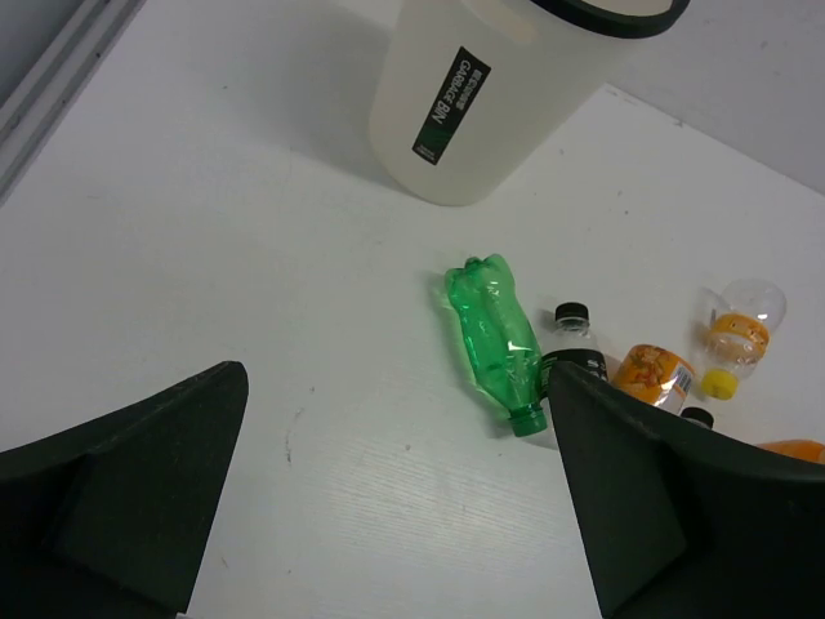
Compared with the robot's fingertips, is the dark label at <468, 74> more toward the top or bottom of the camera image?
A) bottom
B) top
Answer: B
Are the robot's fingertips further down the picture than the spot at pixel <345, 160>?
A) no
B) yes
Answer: B
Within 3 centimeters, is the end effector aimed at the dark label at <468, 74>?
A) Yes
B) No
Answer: B
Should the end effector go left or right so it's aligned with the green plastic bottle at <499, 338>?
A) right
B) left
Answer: A
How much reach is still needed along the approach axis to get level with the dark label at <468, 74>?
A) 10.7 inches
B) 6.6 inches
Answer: A
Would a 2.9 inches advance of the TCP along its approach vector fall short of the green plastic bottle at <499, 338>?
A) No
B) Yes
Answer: B
